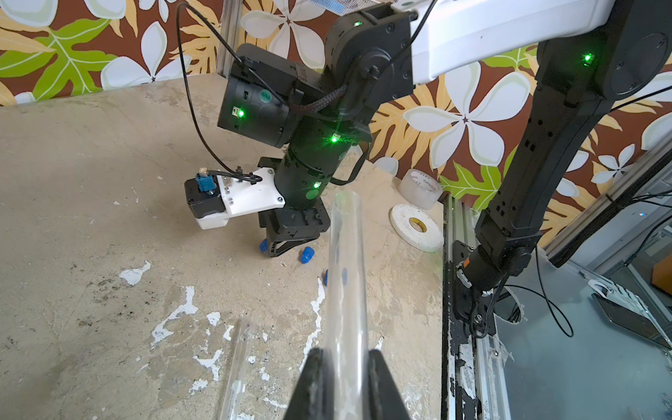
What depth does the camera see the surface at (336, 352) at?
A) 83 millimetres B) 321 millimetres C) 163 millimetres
A
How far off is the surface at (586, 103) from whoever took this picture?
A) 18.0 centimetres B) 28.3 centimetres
B
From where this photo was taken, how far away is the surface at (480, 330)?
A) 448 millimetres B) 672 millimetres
A
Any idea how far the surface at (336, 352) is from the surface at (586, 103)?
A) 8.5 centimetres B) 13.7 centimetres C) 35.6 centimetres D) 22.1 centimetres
C
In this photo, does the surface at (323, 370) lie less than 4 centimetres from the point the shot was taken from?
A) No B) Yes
A
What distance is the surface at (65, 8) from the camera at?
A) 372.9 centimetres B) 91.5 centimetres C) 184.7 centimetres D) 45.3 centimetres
D
